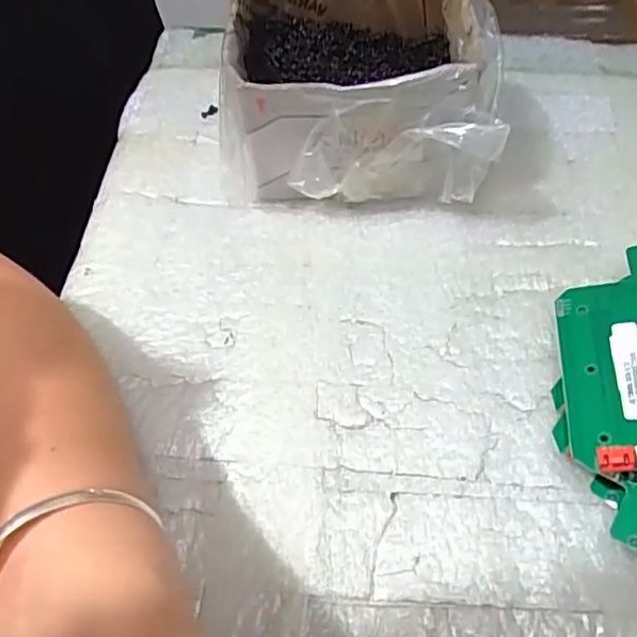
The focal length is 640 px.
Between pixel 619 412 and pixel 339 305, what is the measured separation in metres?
0.135

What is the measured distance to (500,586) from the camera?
0.247m

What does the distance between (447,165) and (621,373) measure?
13.5cm

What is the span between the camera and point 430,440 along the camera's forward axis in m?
0.278

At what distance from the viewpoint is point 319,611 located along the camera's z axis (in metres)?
0.247

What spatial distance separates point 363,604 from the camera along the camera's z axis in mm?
247

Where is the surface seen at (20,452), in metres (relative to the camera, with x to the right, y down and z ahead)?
(-0.095, 0.043, 0.210)

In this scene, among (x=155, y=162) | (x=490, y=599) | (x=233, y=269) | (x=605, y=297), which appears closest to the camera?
(x=490, y=599)

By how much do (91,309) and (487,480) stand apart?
0.205 meters

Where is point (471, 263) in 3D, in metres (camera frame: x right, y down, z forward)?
(0.079, -0.029, 0.329)

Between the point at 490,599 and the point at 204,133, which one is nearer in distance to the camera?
the point at 490,599

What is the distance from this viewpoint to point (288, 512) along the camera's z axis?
0.266m

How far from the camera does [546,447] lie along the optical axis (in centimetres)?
27.5

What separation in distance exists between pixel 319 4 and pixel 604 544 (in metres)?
0.305

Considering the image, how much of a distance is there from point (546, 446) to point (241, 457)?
13.2cm

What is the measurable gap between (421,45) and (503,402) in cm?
21.3

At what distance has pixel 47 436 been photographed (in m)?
0.213

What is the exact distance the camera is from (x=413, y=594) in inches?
9.73

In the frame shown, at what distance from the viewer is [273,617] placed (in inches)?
9.66

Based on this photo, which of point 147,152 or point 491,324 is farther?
point 147,152

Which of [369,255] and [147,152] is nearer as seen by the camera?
[369,255]

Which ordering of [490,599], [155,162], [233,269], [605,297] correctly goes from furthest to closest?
[155,162], [233,269], [605,297], [490,599]

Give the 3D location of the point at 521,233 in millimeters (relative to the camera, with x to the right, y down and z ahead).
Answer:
(108, -46, 339)
